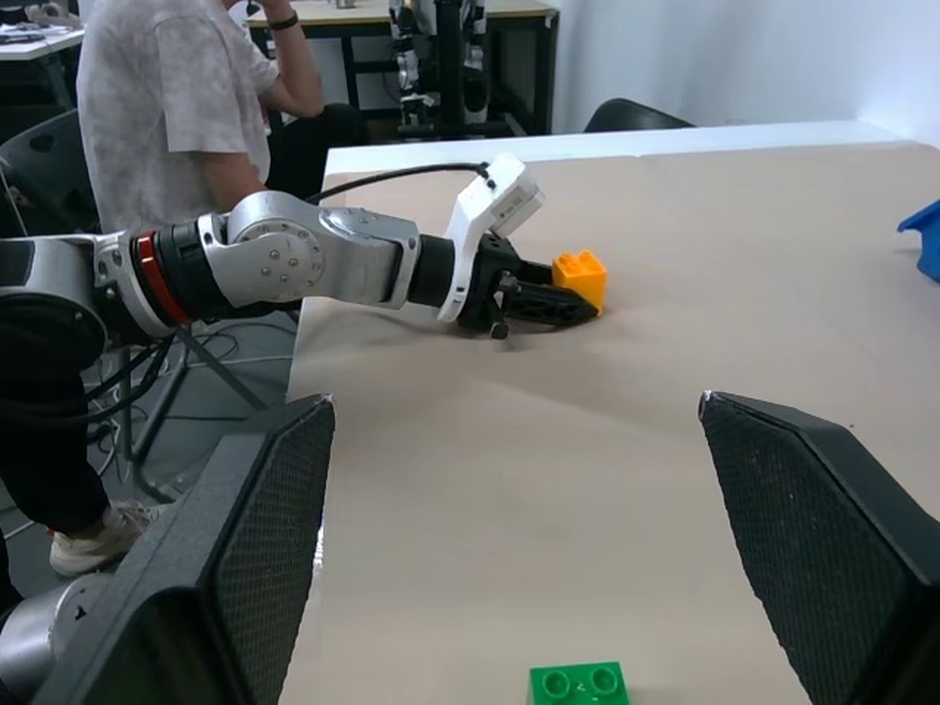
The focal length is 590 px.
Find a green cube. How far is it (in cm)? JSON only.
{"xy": [579, 685], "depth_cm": 19.0}
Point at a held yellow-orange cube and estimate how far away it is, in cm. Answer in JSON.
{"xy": [579, 275], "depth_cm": 40.9}
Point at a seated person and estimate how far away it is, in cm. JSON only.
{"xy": [178, 90], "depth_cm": 88.5}
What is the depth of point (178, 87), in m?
0.88
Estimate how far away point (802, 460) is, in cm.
7.5
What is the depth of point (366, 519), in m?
0.29
